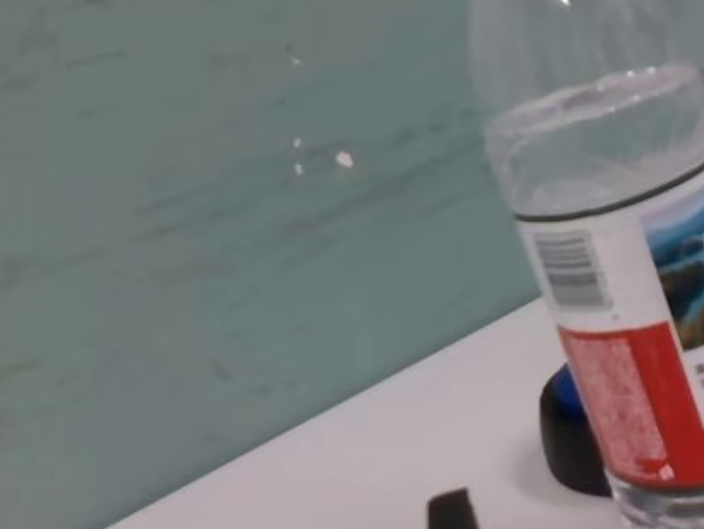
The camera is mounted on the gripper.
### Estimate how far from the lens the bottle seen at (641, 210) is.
10.8 in.

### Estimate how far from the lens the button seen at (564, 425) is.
15.4 in.

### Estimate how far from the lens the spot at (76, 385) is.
20.8 in.

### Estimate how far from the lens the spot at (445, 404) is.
20.6 in.

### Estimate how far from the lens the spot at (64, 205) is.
20.4 in.

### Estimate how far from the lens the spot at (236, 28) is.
21.1 in.

